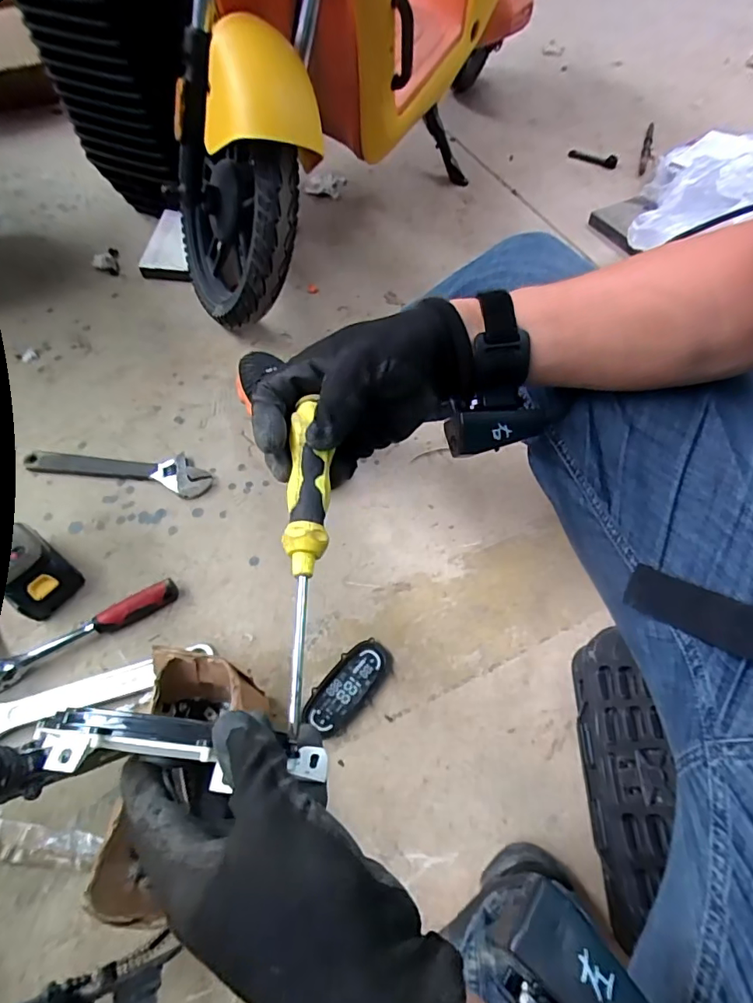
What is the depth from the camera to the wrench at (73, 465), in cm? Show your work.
Edges: (31, 453), (214, 484)
Actual size across the view ≈ 28.4 cm
Apparent size = √((214 - 31)² + (484 - 453)²) = 186 px
Focal length ≈ 500 px
Distance from the camera = focal length × actual size / apparent size = 500 × 28.4 / 186 = 76.3 cm
